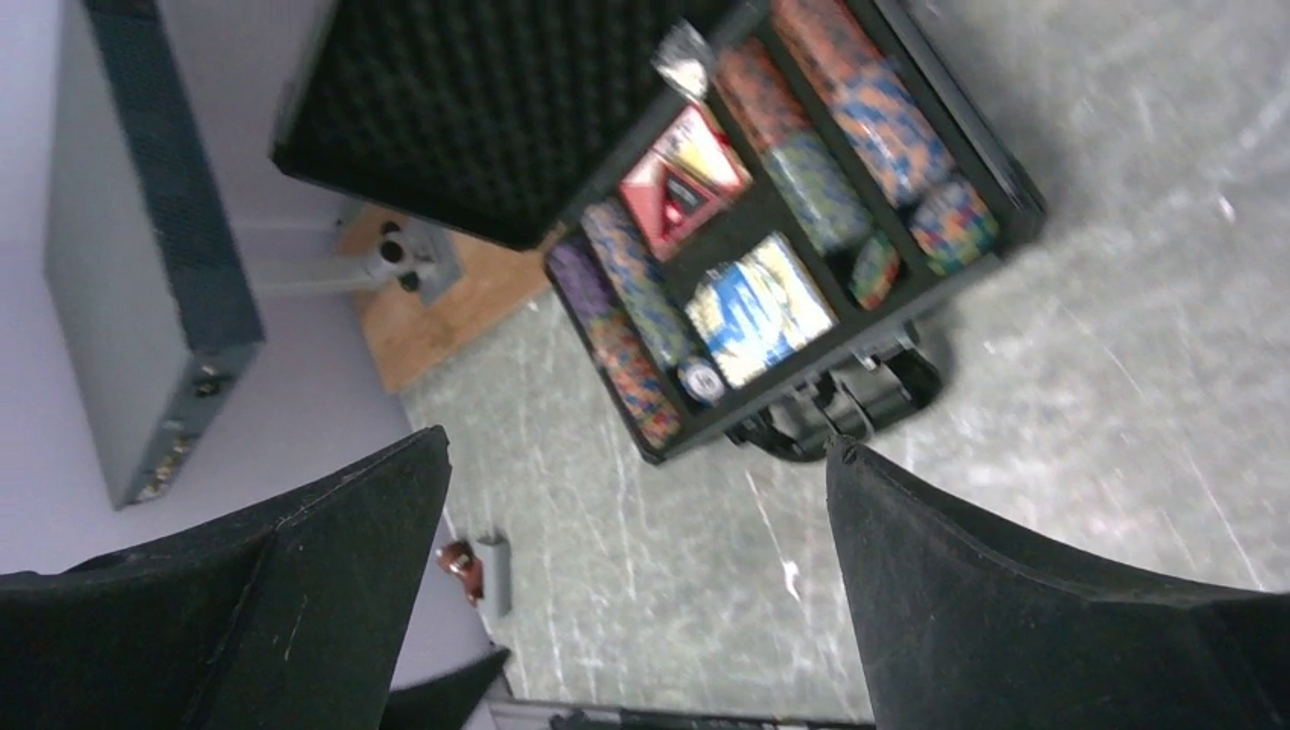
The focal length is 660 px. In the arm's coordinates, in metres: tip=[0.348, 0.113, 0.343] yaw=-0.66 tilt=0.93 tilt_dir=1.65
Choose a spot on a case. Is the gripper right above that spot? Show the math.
Case: at (476, 113)
Going straight down, the gripper lands at: (1025, 299)
Gap right in the picture ≈ -0.330 m
Gap up in the picture ≈ 0.116 m
Picture right, in the arm's axes = (cos(yaw), sin(yaw)) = (cos(-0.66), sin(-0.66)) = (0.790, -0.613)
Picture up, in the arm's axes = (-sin(yaw), cos(yaw)) = (0.613, 0.790)
Move = gap right * picture right + gap up * picture up = -0.330 * (0.790, -0.613) + 0.116 * (0.613, 0.790) = (-0.190, 0.294) m
New position = tip + move = (0.348, 0.113) + (-0.190, 0.294) = (0.158, 0.407) m
Distance to move = sqrt((-0.190)^2 + 0.294^2) = 0.350 m
Lined up (within 0.02 m)? 0.350 >= 0.02, so no
